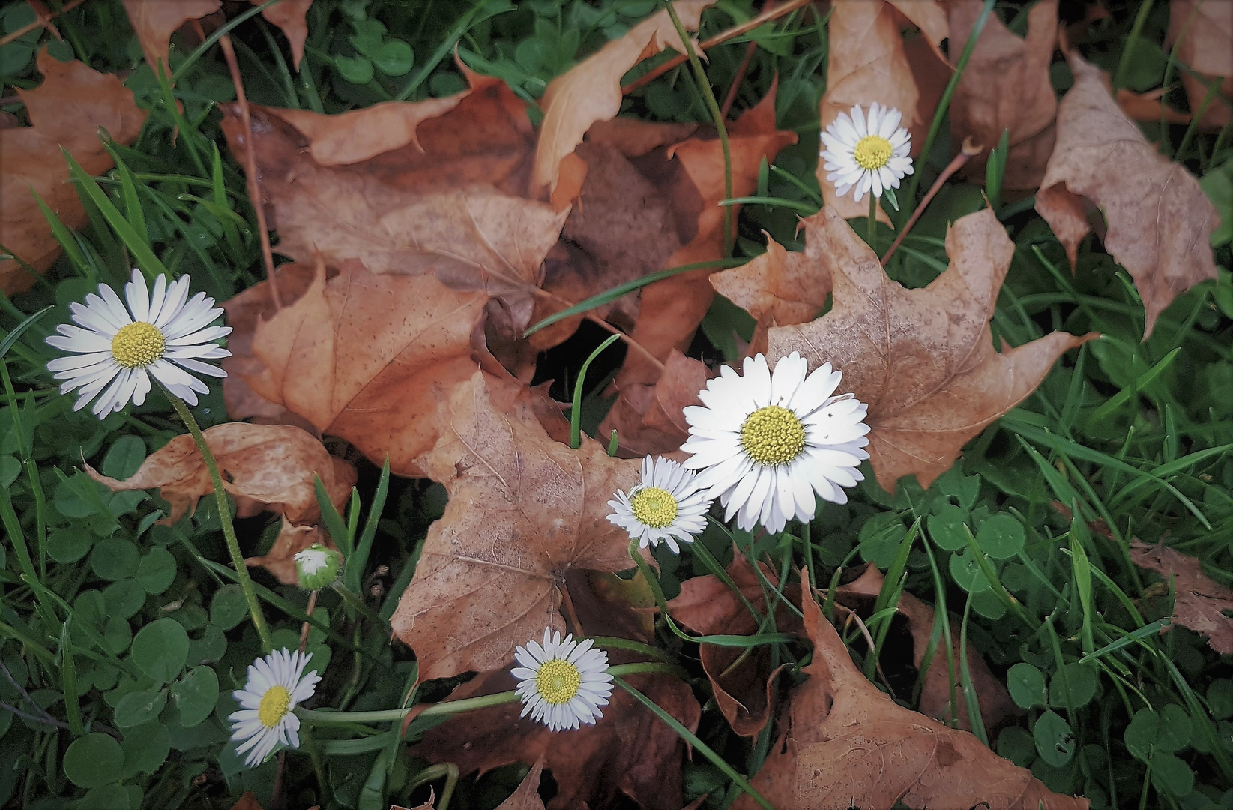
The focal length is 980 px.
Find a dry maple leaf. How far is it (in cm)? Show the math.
Location: (411, 190)
Edge pixels: (233, 151), (561, 225)
Apparent size = √((561 - 233)² + (225 - 151)²) = 336 px
Physical size ≈ 5.6 cm
Distance = focal length · physical size / apparent size = 980 · 5.6 / 336 = 16.3 cm
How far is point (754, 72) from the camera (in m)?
0.19
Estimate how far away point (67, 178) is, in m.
0.17
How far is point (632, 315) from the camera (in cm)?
16.2
